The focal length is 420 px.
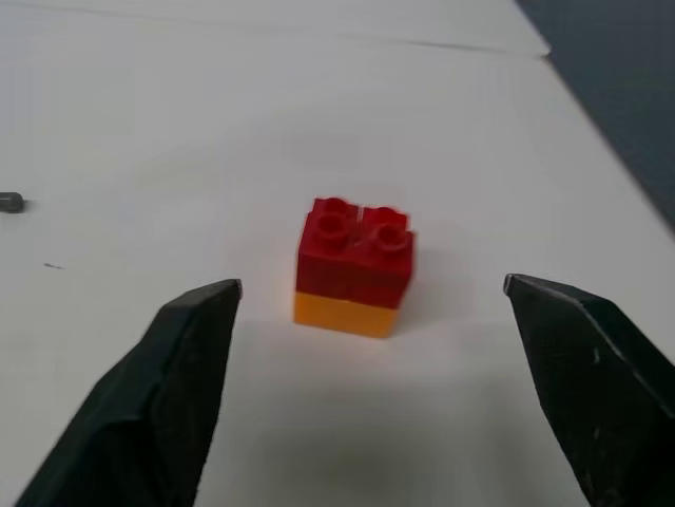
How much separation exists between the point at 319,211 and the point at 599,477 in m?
0.091

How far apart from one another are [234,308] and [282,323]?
0.046m

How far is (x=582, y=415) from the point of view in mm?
72

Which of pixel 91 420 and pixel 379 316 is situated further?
pixel 379 316

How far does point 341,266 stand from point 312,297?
0.72 inches

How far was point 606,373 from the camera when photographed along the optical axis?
0.067 metres

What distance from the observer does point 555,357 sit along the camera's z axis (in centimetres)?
8.1

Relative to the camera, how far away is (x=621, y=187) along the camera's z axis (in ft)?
0.692

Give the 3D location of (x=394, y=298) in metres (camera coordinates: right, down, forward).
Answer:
(0.019, 0.014, 0.126)

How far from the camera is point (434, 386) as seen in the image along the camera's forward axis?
0.435 ft

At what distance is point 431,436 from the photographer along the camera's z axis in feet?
0.395

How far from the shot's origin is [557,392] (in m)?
0.080

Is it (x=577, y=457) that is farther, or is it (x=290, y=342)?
(x=290, y=342)

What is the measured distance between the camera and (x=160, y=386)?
0.061 meters

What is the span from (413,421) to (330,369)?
0.030 m

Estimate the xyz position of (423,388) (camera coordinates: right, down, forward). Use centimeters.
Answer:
(2.9, 4.3, 13.3)

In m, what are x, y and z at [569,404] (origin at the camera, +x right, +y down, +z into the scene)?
(0.044, 0.028, 0.076)

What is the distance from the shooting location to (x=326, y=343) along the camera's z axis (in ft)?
0.463

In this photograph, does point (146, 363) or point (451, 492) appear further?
point (451, 492)

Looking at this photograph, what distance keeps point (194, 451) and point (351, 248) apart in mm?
67
